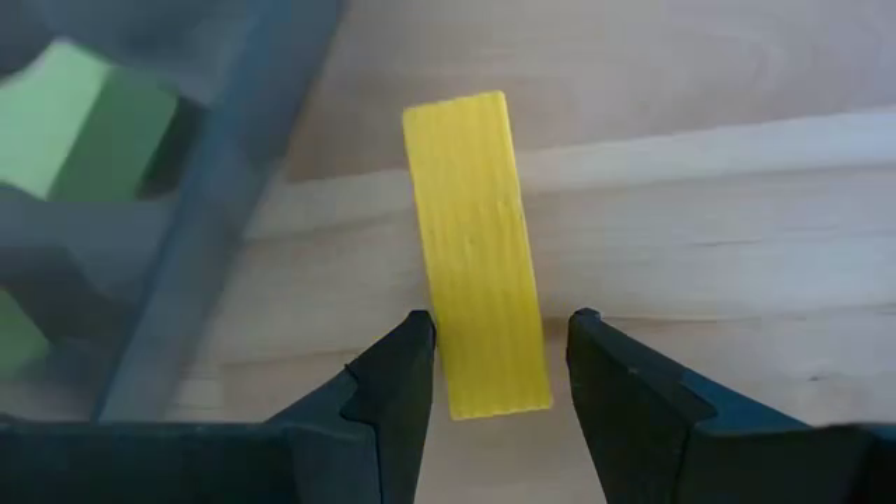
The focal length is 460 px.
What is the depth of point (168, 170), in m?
0.121
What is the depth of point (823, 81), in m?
0.108
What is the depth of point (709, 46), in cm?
11.0
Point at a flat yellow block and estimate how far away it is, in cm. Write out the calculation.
Location: (475, 252)
Opposite edges: (452, 100), (503, 414)
Span in the image = √((503 - 452)² + (414 - 100)²) = 318 px
True span ≈ 7.2 cm
Depth = focal length × true span / span in the image = 460 × 7.2 / 318 = 10.4 cm
